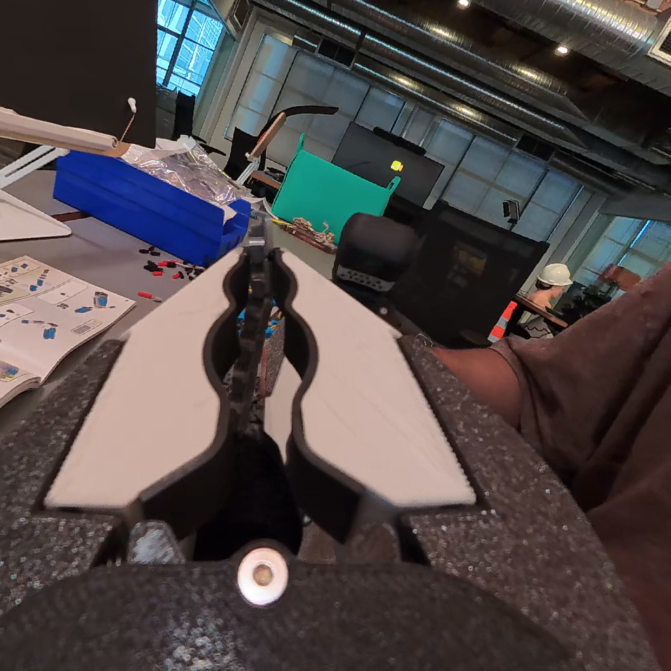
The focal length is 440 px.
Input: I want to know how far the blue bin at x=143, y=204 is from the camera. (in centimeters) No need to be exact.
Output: 61 cm.
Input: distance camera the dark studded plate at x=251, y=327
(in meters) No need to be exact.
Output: 0.14 m.
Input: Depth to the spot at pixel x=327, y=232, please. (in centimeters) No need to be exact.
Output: 158 cm.
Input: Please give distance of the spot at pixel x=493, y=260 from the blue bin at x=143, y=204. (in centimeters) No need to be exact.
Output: 133 cm.
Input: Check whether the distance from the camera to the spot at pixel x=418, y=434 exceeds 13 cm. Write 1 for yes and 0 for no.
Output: 0
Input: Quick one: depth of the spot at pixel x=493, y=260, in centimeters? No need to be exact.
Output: 165 cm.
